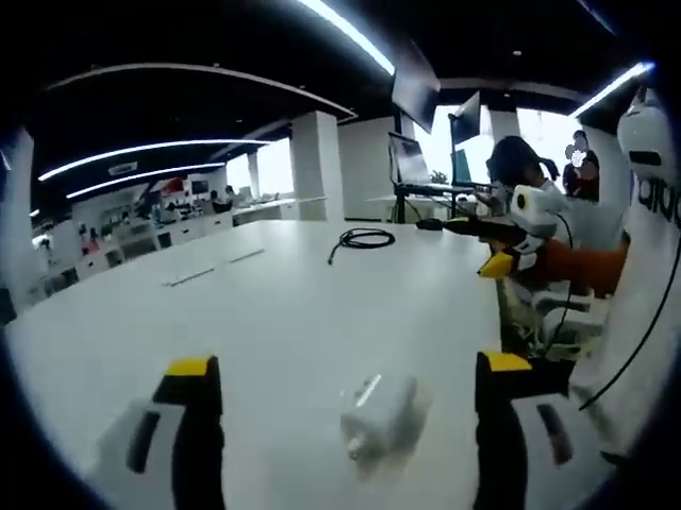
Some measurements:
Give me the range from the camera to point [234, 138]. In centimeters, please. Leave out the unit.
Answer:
455.2
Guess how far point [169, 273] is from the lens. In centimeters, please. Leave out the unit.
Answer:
47.2
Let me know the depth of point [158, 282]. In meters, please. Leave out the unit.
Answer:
0.418
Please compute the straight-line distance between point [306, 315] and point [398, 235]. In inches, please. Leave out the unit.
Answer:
18.2
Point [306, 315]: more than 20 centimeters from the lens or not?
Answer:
yes
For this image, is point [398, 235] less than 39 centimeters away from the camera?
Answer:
no
